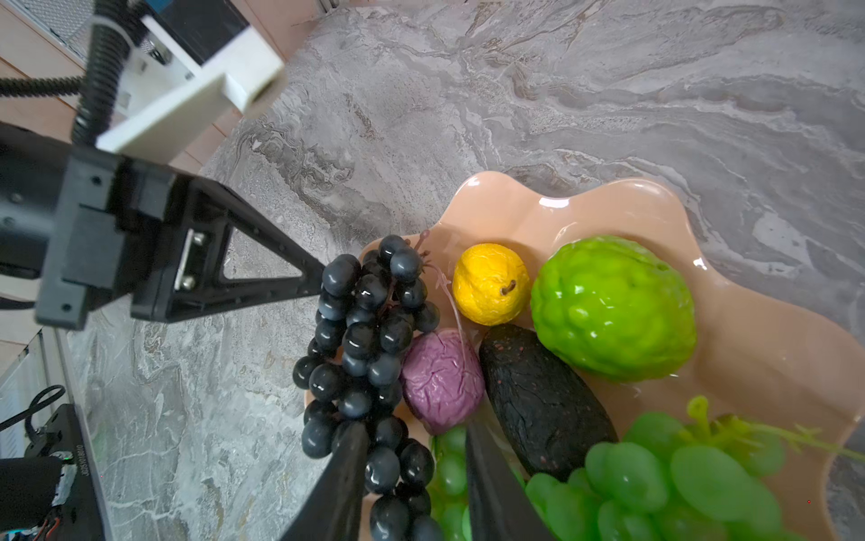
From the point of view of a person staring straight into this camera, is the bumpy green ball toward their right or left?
left
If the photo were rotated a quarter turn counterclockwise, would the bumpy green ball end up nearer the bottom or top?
top
